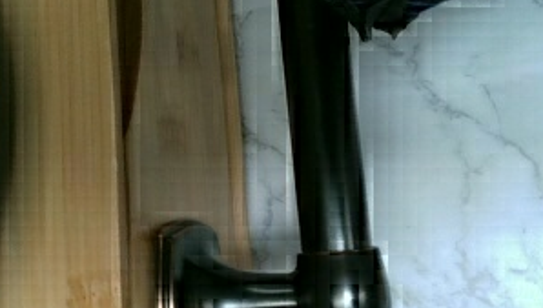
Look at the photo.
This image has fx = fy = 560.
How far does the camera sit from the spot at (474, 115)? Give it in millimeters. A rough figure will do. Approximately 256 millimetres
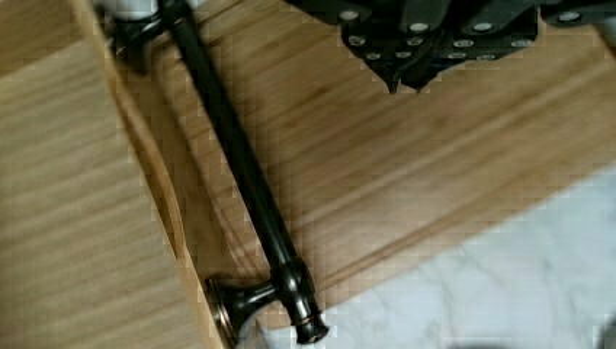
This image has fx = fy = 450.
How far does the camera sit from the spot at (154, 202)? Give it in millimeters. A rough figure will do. Approximately 305 millimetres
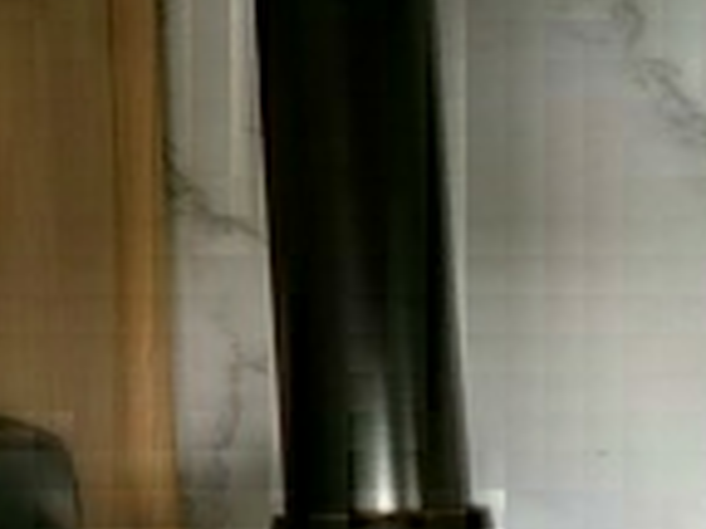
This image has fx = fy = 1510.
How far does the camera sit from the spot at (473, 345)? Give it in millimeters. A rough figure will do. Approximately 270 millimetres
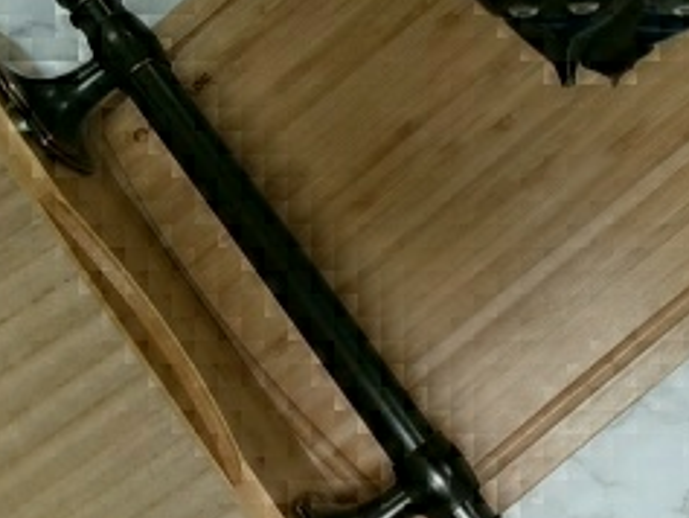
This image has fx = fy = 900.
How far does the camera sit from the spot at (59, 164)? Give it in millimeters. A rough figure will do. Approximately 395 millimetres
